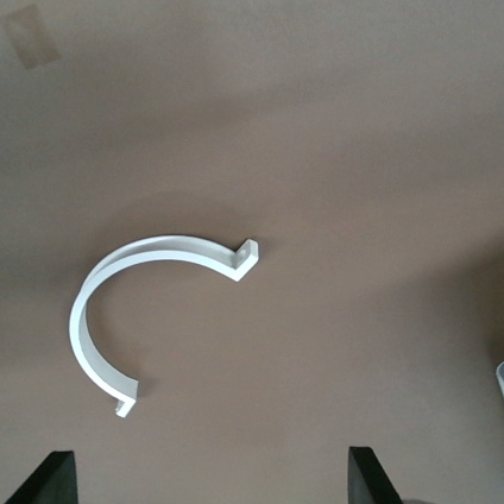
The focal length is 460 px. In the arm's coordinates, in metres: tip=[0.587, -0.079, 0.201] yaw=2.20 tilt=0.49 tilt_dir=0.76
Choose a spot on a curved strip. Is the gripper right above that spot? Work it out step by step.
Curved strip: at (188, 249)
Going straight down, the gripper lands at: (206, 213)
Gap right in the image ≈ -0.015 m
Gap up in the image ≈ -0.022 m
Image right, in the arm's axes = (cos(yaw), sin(yaw)) = (cos(2.20), sin(2.20)) = (-0.589, 0.808)
Image up, in the arm's axes = (-sin(yaw), cos(yaw)) = (-0.808, -0.589)
Move = gap right × image right + gap up × image up = -0.015 × (-0.589, 0.808) + (-0.022) × (-0.808, -0.589) = (0.027, 0.001) m
Goal = tip + move = (0.587, -0.079) + (0.027, 0.001) = (0.614, -0.078) m
Length of the move = √(0.027² + 0.001²) = 0.027 m
Lined up (within 0.02 m)? 0.027 ≥ 0.02, so no
